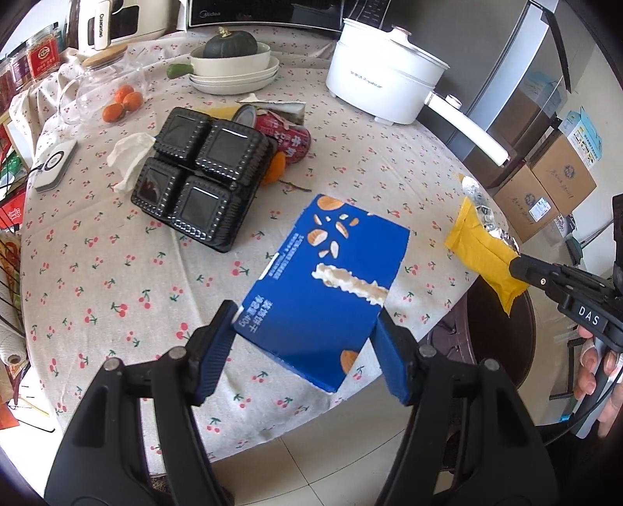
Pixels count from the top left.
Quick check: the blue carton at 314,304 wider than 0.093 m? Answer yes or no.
No
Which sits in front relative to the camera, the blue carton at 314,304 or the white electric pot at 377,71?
The blue carton
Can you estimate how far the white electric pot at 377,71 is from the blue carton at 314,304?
0.415 m
